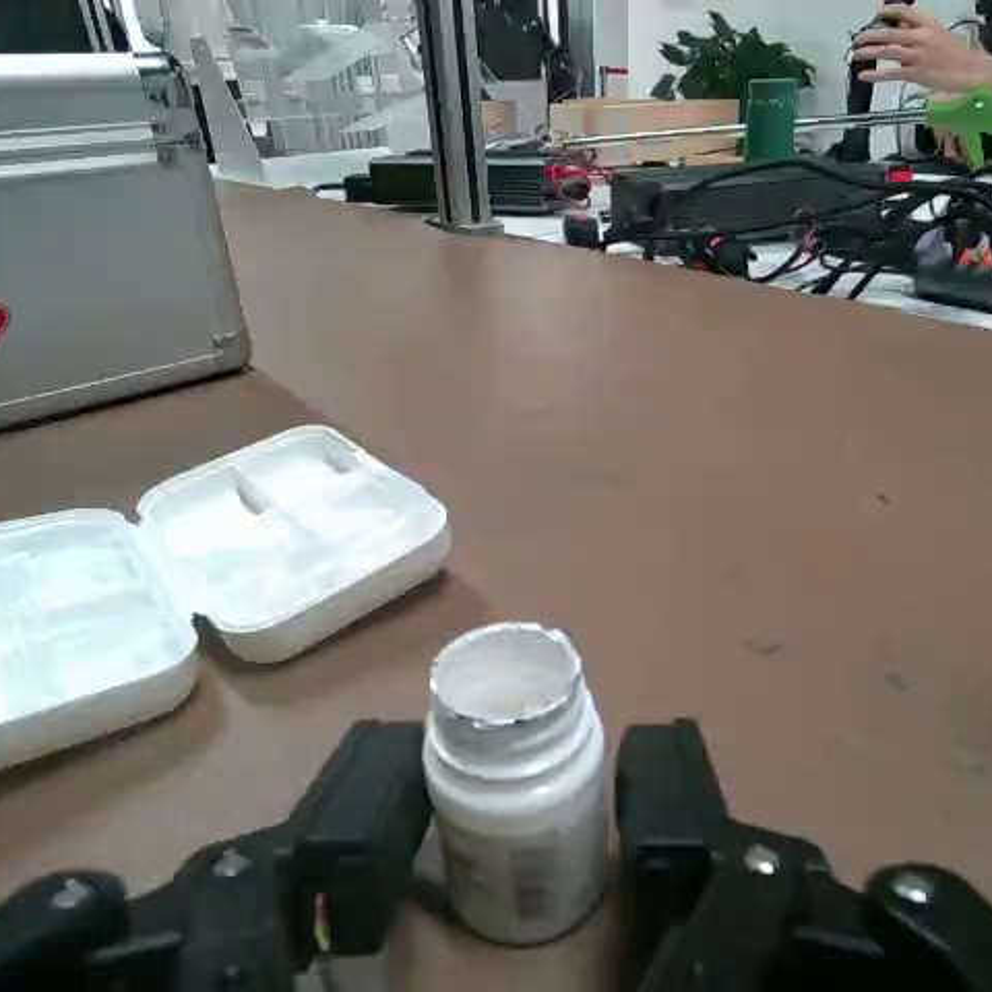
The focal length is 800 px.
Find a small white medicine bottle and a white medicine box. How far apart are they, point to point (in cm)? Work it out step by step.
Small white medicine bottle: at (513, 794), depth: about 13.0 cm
White medicine box: at (160, 569), depth: about 24.5 cm
Gap across the image: about 12.1 cm
Depth gap = 24.5 - 13.0 = 11.5 cm
Straight-line distance = sqrt(gap across the image^2 + depth gap^2) = sqrt(12.1^2 + 11.5^2) = 16.7 cm
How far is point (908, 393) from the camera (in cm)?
38.6
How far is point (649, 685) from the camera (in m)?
0.212
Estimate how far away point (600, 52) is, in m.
4.568
